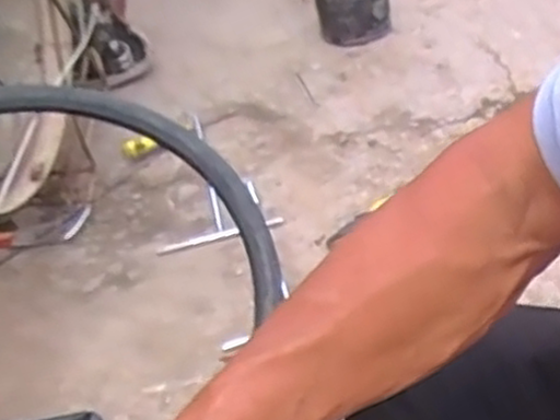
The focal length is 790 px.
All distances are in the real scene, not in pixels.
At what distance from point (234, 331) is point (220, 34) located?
777mm

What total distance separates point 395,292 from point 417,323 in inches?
0.78

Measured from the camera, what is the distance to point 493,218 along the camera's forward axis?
0.38 metres

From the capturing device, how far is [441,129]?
1.33 m

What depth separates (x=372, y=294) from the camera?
1.281 feet

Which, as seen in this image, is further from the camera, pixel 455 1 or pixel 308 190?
pixel 455 1

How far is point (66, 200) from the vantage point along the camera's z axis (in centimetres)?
131.4

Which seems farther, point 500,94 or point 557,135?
point 500,94

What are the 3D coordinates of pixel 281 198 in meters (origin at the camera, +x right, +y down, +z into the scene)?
(0.006, -0.018, 1.256)

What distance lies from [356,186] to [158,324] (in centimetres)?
36.5

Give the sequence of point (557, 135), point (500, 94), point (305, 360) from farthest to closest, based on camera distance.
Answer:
point (500, 94) > point (305, 360) > point (557, 135)

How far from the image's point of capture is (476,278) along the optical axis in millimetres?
388

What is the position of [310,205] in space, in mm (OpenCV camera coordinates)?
(49, -8, 1231)

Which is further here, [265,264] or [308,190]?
[308,190]

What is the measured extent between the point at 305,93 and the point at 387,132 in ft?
0.69

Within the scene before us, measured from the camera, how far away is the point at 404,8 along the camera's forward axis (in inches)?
64.04

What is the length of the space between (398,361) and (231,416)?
0.09m

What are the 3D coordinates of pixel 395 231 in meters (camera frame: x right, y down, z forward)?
(0.058, 0.011, 0.392)

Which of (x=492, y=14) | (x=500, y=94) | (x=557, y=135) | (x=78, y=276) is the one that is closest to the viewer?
(x=557, y=135)

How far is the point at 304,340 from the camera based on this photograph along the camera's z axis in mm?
395

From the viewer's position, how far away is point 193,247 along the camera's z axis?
120.7cm

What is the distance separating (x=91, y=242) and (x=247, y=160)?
10.99 inches

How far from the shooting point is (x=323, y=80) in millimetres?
1480
